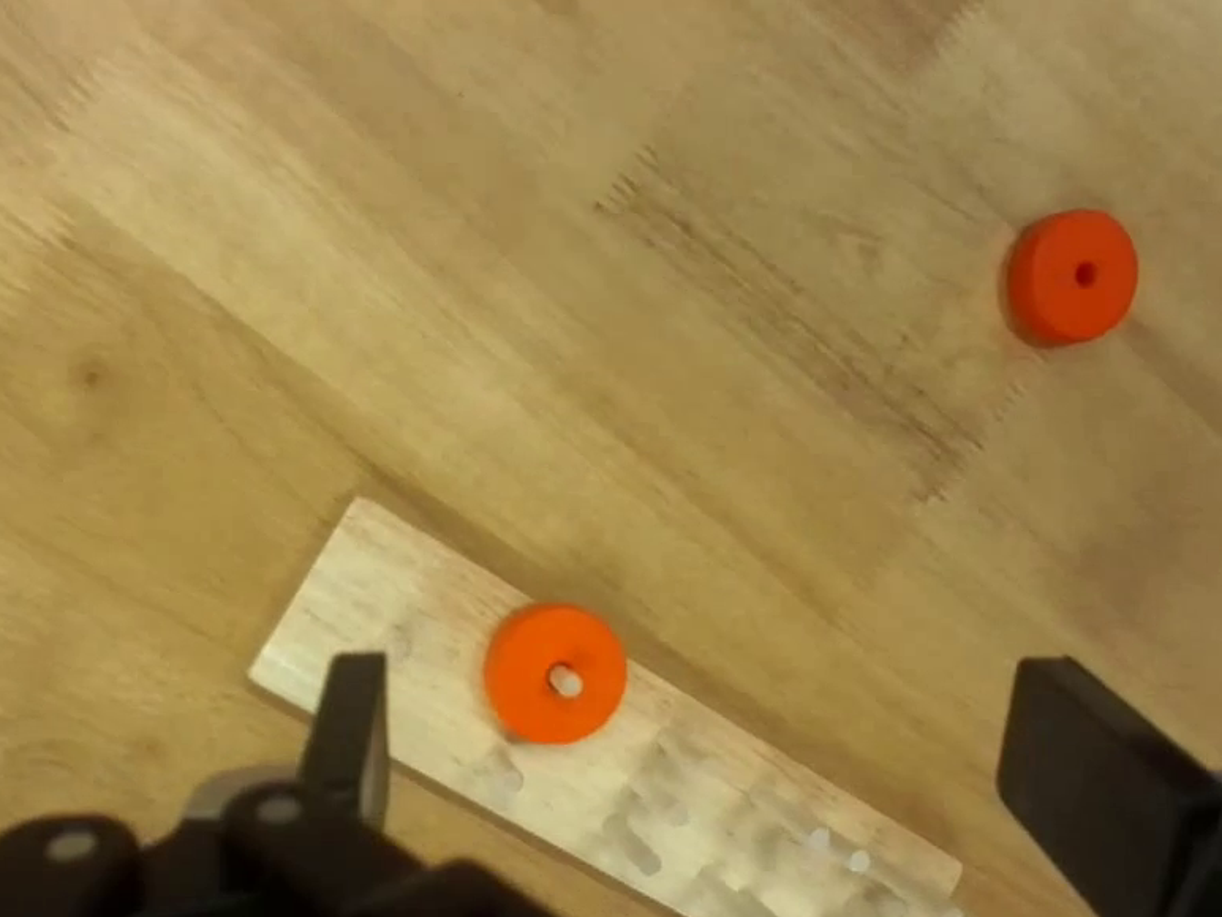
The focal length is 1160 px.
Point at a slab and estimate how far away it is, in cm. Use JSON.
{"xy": [356, 595], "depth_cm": 29.0}
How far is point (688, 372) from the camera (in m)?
0.310
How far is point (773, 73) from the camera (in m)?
0.304
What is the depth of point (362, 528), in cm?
28.7
